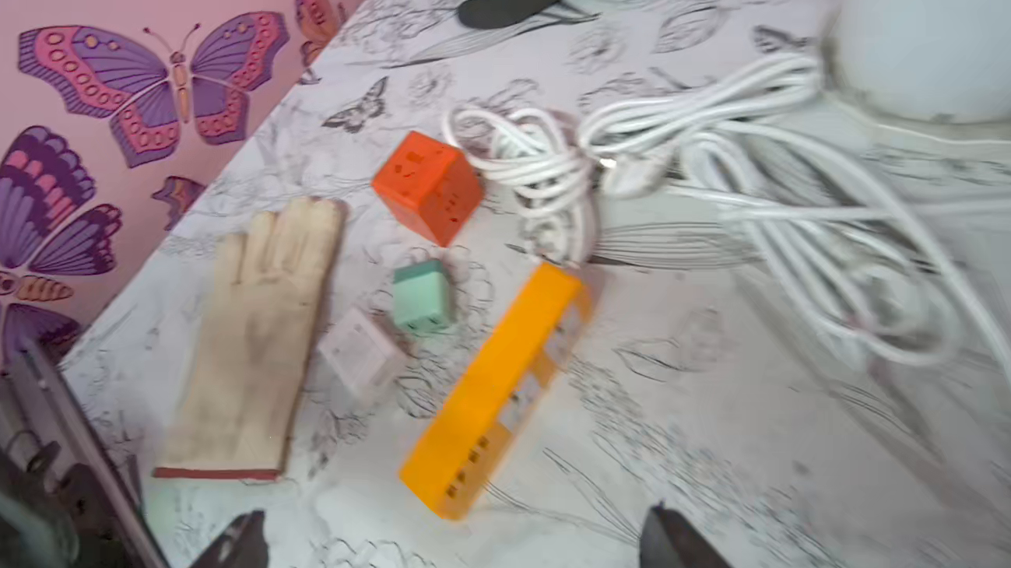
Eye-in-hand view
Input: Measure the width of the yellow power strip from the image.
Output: 5.1 centimeters
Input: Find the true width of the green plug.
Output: 4.9 centimeters
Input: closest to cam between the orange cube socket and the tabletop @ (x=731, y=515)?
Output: the tabletop
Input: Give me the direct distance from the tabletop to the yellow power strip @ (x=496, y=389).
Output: 13.9 centimeters
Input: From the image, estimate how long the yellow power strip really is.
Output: 15.8 centimeters
